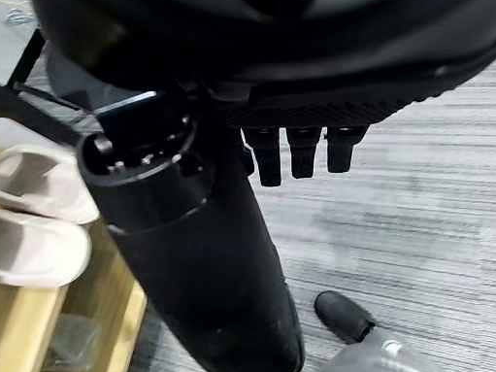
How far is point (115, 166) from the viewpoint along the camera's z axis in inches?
2.80

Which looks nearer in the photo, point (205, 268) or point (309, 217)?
point (205, 268)

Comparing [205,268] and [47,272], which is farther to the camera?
[47,272]

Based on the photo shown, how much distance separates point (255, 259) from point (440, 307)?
582mm

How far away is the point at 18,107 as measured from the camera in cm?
40.7

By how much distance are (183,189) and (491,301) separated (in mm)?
646

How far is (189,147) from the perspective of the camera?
0.066 metres

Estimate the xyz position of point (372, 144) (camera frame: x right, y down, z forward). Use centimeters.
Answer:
(28.9, -9.7, 66.6)

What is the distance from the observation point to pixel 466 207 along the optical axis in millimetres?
552

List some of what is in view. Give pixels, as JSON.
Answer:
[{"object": "floor", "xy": [447, 216]}]

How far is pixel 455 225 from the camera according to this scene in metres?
0.546

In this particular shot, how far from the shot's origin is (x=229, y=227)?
0.250 feet

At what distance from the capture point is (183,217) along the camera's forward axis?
0.069 metres

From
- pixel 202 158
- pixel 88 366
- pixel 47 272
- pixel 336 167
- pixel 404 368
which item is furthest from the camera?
pixel 88 366

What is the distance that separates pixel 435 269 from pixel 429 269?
0.010 metres

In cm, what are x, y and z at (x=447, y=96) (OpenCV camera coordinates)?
(45.7, -20.5, 65.0)

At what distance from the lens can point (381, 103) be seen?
62 mm

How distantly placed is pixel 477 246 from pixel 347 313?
28.3 cm
